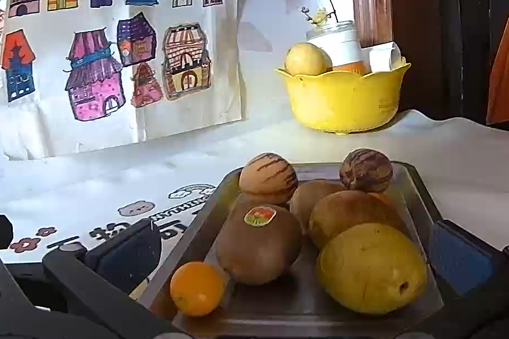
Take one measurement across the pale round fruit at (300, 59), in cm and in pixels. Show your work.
True span ≈ 5.6 cm
Edge pixels: (285, 59), (325, 59)
Apparent span = 325 - 285 = 40 px
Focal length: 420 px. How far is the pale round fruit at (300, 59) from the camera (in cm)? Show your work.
Distance from the camera = focal length · true span / apparent span = 420 · 5.6 / 40 = 58.8 cm
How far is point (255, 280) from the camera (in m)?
0.252
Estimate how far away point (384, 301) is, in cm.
20.7
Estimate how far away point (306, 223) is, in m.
0.311
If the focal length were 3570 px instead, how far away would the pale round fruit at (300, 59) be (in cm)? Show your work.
Distance from the camera = focal length · true span / apparent span = 3570 · 5.6 / 40 = 499.8 cm
